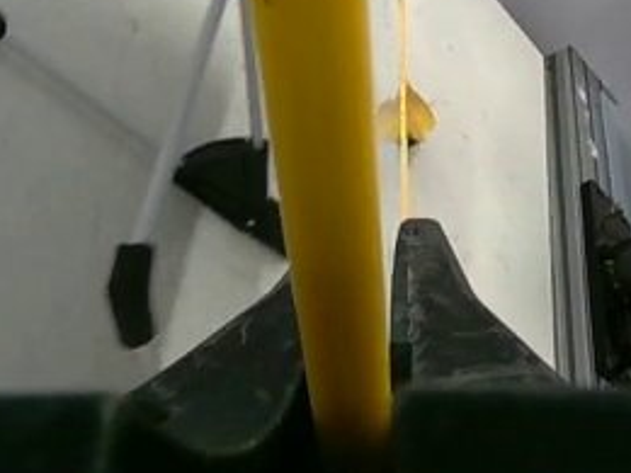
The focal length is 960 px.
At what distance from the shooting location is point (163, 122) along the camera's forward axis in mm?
419

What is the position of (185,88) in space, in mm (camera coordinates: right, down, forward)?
(-57, -66, 426)

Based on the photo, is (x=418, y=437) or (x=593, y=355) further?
(x=593, y=355)

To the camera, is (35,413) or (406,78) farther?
(406,78)

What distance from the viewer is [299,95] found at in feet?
0.198

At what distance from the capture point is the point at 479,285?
0.578 meters

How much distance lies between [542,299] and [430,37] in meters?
0.204

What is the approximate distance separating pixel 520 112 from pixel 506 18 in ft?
0.403

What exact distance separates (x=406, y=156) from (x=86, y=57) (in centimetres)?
22.4

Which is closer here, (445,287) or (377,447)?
(377,447)

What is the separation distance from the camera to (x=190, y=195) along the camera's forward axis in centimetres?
41.2

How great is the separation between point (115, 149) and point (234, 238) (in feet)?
0.216

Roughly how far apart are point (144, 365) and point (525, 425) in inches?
13.12

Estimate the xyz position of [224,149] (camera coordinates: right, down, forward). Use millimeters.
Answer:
(-37, -37, 403)

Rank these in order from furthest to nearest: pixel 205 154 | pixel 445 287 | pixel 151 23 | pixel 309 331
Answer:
1. pixel 151 23
2. pixel 205 154
3. pixel 445 287
4. pixel 309 331

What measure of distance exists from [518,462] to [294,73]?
3.3 centimetres

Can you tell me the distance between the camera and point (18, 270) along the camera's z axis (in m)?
0.333

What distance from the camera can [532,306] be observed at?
61.9 cm

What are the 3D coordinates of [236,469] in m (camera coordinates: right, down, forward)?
(-0.004, 0.012, 0.053)

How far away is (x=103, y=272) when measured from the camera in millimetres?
359

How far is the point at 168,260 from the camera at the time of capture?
388 mm

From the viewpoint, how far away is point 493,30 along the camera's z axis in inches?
31.34

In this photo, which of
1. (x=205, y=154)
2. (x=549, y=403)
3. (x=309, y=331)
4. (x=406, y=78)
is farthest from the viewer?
(x=406, y=78)
